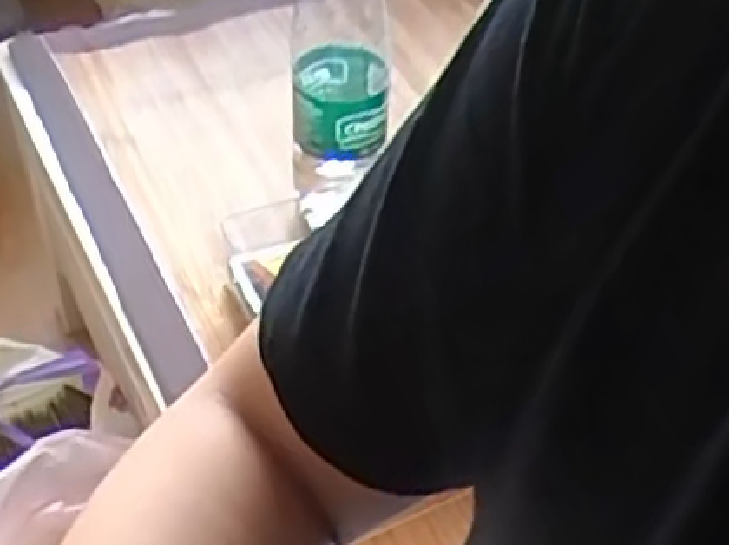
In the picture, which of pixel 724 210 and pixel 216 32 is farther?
pixel 216 32

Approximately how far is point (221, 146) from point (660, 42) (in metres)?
0.990

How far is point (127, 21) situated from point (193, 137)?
149 millimetres

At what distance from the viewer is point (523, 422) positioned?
0.308 meters

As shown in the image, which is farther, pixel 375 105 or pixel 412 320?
pixel 375 105

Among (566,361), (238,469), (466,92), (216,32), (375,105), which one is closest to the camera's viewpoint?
(566,361)

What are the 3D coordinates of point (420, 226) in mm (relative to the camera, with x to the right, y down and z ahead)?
(18, -14, 340)

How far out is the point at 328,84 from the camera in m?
0.994

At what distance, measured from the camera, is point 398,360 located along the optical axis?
35.4 cm

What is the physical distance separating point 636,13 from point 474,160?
67 millimetres

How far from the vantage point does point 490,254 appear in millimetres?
321

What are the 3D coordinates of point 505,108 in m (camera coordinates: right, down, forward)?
(0.040, -0.046, 0.304)

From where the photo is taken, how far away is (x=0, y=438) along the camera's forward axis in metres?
1.117

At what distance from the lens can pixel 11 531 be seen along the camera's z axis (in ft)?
3.180

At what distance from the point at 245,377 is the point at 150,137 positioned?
29.60 inches

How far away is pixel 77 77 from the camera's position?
3.820 feet

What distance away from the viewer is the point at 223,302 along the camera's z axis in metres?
0.966

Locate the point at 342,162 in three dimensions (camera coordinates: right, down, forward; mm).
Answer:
(-20, -102, 1001)

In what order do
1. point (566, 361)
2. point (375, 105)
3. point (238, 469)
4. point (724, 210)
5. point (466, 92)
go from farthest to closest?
1. point (375, 105)
2. point (238, 469)
3. point (466, 92)
4. point (566, 361)
5. point (724, 210)

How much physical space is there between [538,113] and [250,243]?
0.689 m

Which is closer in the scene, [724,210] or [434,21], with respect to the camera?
[724,210]

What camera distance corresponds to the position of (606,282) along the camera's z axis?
27.1cm

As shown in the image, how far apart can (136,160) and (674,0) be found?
870 mm
